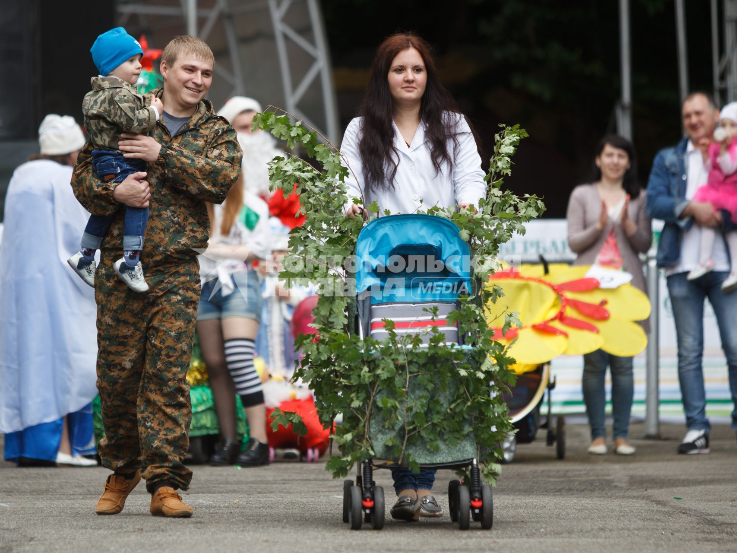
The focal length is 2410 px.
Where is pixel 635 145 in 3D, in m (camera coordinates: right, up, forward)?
(4.58, 2.25, 41.31)

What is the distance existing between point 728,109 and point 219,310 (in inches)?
155

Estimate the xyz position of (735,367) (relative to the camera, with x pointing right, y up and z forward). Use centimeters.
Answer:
(245, -61, 1612)

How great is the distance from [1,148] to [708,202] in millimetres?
9394

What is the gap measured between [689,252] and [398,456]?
6.99m

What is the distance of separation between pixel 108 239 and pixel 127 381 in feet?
1.97

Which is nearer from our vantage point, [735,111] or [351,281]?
[351,281]

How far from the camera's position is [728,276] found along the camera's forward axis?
1600 cm

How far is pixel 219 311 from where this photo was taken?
15050 millimetres

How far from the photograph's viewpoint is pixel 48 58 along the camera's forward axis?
23.9 m

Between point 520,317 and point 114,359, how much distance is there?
17.1 feet

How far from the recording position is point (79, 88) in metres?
24.0

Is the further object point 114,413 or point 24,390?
point 24,390

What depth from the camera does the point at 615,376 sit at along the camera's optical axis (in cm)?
1617

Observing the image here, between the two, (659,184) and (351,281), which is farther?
(659,184)

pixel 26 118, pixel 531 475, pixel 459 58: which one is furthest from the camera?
pixel 459 58

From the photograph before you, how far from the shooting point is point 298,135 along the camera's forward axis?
9819mm

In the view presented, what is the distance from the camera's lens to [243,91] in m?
38.9

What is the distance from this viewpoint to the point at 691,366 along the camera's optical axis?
1620 cm

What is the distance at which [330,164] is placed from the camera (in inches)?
386

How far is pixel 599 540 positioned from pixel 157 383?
209 cm

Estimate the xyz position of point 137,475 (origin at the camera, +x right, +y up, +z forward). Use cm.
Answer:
(-100, -86, 1042)

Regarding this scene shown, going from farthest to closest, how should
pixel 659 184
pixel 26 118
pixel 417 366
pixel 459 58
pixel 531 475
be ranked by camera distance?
pixel 459 58, pixel 26 118, pixel 659 184, pixel 531 475, pixel 417 366
